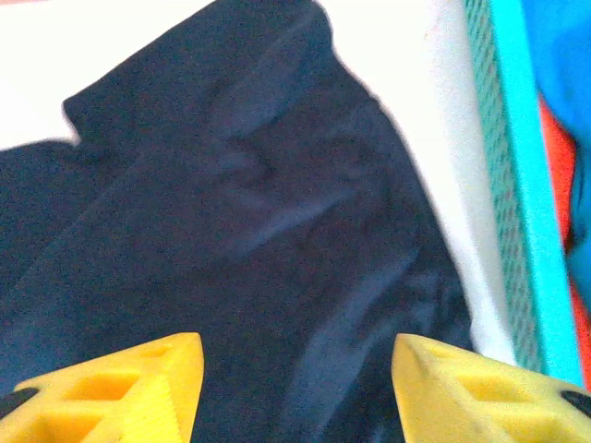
the bright blue t-shirt at 563,55 left or right of hand = right
the bright blue t-shirt at 563,55 approach depth from the gripper tips = 116 mm
Vertical fingertip aim correction toward the bright blue t-shirt at 563,55 (wrist cam) = up
